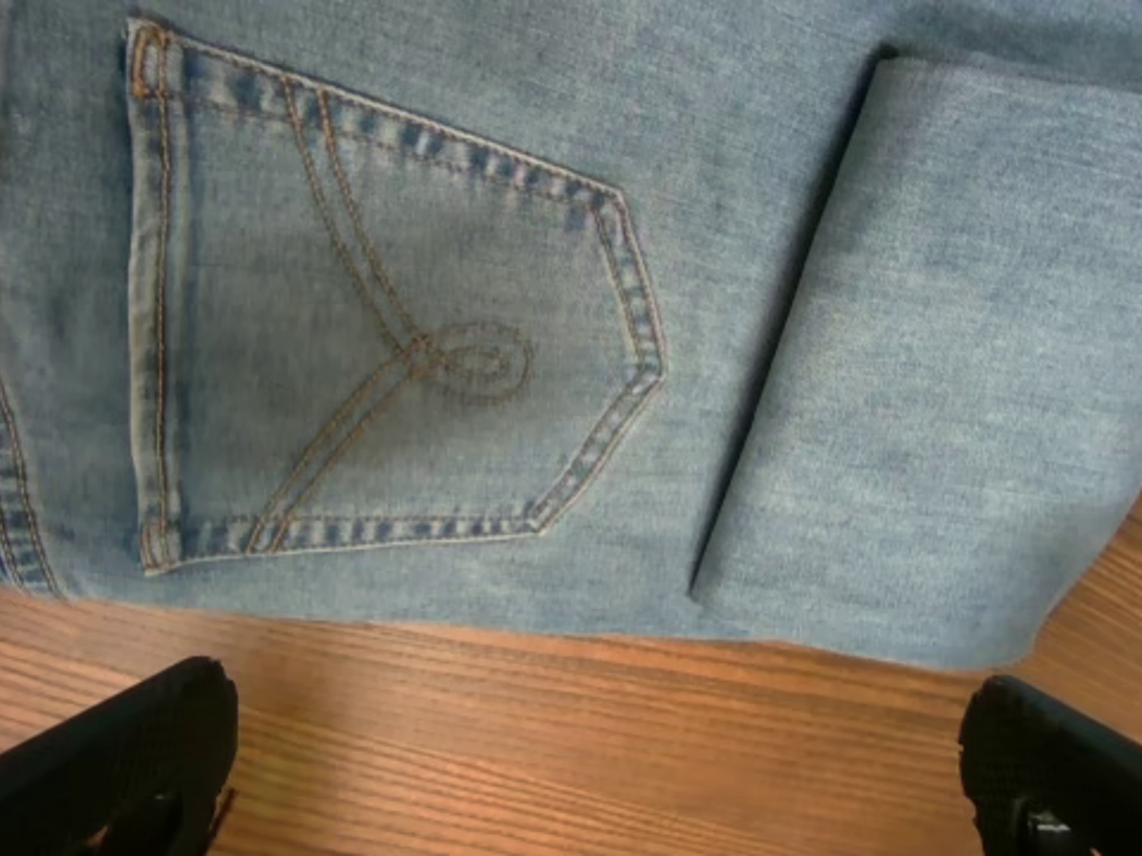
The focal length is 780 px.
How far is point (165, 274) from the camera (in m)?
0.19
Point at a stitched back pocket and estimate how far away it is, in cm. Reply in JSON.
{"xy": [377, 357], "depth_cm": 21.6}
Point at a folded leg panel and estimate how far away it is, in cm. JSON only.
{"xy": [1009, 334], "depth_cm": 22.8}
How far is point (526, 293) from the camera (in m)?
0.22
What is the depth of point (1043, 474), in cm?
25.0
